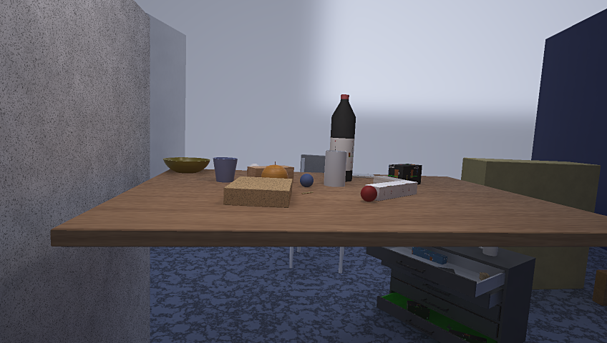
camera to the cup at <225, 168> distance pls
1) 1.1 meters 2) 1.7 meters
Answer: 1)
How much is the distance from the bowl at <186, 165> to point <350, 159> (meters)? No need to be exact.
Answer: 0.6 meters
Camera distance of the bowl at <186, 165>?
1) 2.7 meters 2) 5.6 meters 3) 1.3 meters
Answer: 3)
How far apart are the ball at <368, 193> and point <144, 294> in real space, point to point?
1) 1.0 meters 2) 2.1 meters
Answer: 1)
